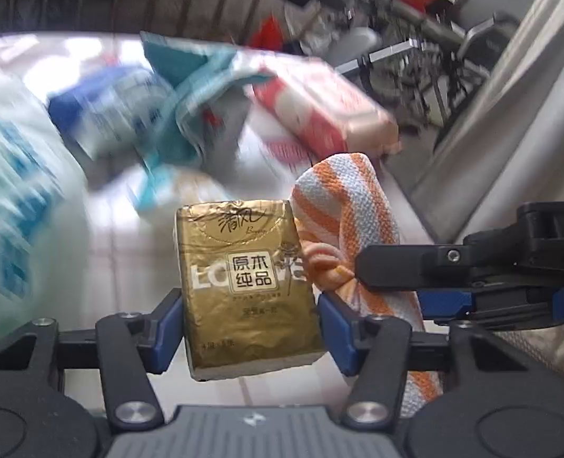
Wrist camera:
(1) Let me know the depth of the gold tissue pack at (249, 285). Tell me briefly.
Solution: Approximately 0.130 metres.
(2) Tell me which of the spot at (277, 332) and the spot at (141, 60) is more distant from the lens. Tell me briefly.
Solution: The spot at (141, 60) is the farther one.
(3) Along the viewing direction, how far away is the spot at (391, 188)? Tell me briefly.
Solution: It's about 0.462 metres away.
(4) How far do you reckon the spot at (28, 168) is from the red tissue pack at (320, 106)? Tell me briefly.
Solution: Roughly 0.345 metres in a straight line.
